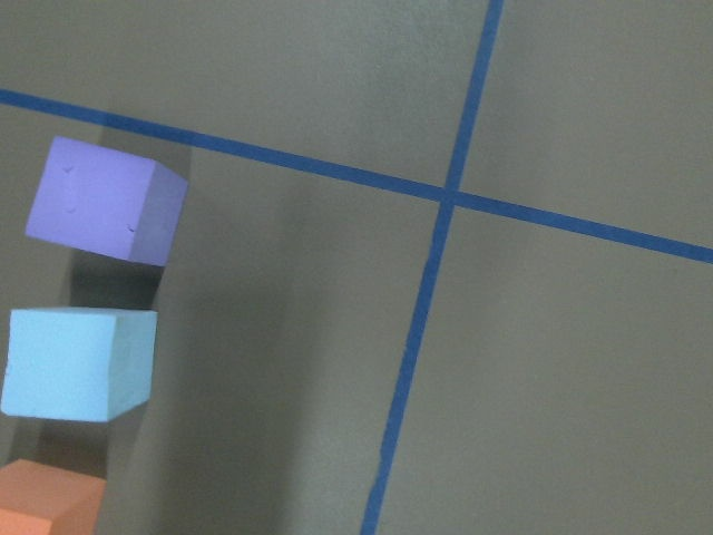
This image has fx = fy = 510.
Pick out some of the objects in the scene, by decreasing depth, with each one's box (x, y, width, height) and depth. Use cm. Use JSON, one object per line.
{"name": "orange cube", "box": [0, 460, 106, 75], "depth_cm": 30.1}
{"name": "purple cube", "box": [26, 137, 161, 128], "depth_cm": 29.1}
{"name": "light blue cube", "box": [0, 308, 157, 114], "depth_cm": 27.6}

